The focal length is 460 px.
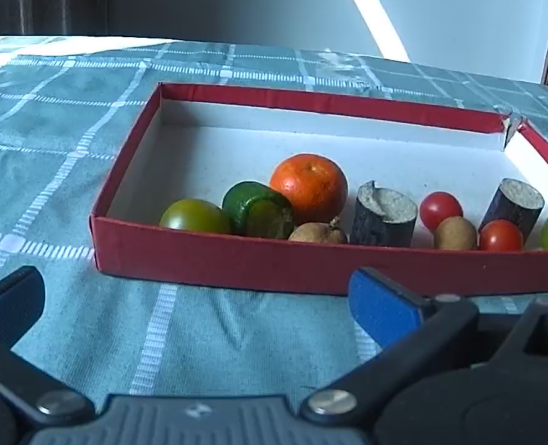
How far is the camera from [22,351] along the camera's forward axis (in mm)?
164

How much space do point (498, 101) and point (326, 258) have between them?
470mm

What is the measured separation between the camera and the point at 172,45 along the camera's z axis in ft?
1.929

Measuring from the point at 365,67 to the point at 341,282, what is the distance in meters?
0.446

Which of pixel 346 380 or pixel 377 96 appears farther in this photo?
pixel 377 96

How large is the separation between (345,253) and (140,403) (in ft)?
0.489

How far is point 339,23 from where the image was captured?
3.614 feet

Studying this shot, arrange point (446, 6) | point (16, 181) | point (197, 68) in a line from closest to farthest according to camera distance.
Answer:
point (16, 181) → point (197, 68) → point (446, 6)

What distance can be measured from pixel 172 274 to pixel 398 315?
125 mm

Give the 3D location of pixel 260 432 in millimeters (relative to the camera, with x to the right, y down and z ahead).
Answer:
(-1, 29, 60)

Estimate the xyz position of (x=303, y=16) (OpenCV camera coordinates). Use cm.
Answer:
(9.0, -52.7, 111.3)

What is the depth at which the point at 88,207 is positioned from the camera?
0.256 metres

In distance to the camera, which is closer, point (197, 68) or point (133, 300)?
point (133, 300)

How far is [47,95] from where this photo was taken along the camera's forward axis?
39.1 cm

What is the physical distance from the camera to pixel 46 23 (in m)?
1.035

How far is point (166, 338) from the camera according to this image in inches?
7.44

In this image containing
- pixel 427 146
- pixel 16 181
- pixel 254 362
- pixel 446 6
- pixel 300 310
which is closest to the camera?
pixel 254 362

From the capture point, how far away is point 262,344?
194 millimetres

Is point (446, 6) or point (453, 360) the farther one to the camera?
point (446, 6)

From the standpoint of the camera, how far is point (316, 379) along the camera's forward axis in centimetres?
18.2

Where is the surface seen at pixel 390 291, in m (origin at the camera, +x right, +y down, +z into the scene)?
(0.032, 0.019, 0.121)

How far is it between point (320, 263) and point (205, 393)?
7.6cm

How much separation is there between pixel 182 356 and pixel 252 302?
1.80 inches
